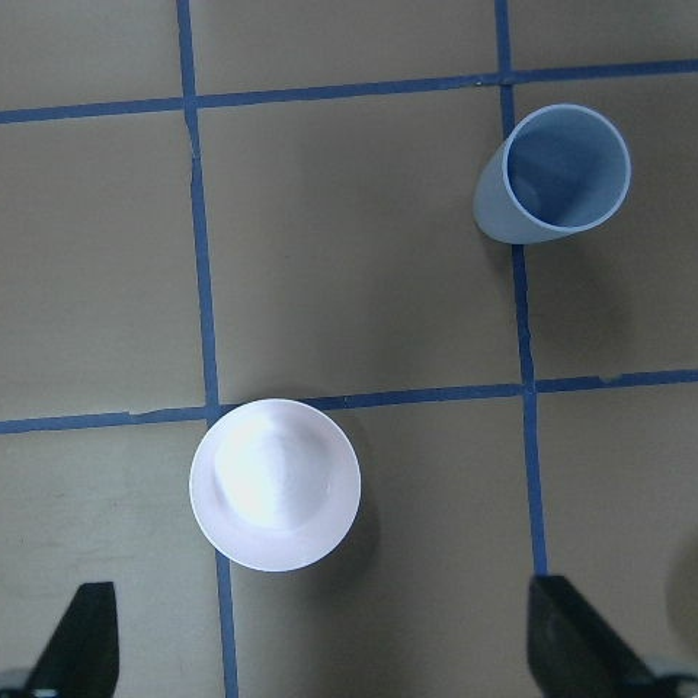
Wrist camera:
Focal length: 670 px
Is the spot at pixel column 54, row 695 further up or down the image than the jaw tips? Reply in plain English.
In the image, the spot at pixel column 54, row 695 appears further down.
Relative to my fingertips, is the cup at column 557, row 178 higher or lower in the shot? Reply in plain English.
The cup at column 557, row 178 is higher in the shot.
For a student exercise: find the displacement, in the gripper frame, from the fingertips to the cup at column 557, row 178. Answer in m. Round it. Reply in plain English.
Relative to the jaws and in their own frame, the cup at column 557, row 178 is 0.19 m right, 0.14 m up and 0.34 m forward.
